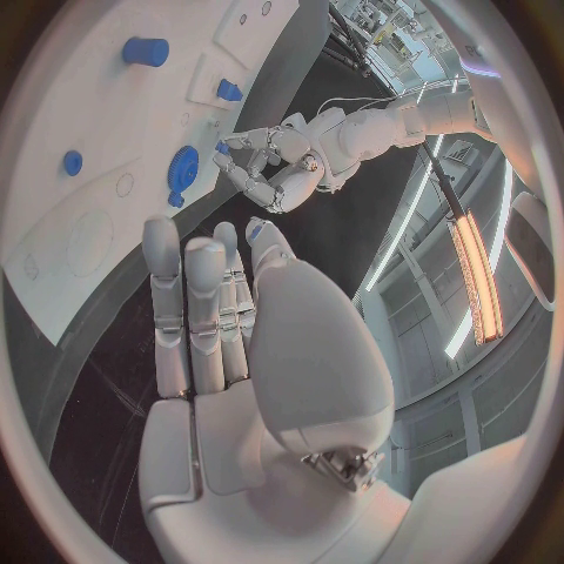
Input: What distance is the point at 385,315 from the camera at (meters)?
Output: 2.20 meters
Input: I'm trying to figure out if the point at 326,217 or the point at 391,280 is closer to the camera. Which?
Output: the point at 326,217
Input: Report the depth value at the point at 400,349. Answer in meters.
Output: 1.90 meters
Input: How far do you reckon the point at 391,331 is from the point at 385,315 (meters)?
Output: 0.25 meters
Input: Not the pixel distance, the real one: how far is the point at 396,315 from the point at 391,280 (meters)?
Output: 0.60 meters
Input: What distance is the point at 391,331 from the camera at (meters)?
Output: 2.03 meters
